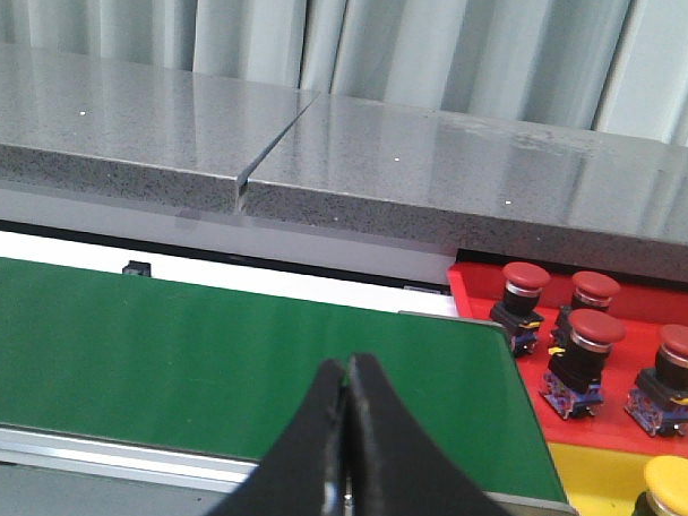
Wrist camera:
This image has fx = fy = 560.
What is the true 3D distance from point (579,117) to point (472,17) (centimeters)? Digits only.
29.4

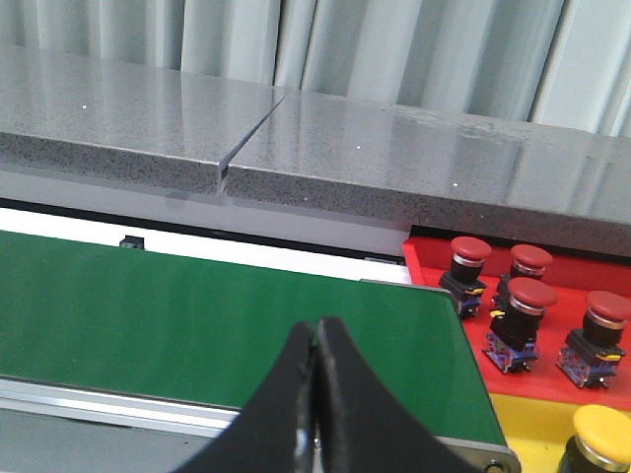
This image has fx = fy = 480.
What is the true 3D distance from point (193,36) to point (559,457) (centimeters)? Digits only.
105.6

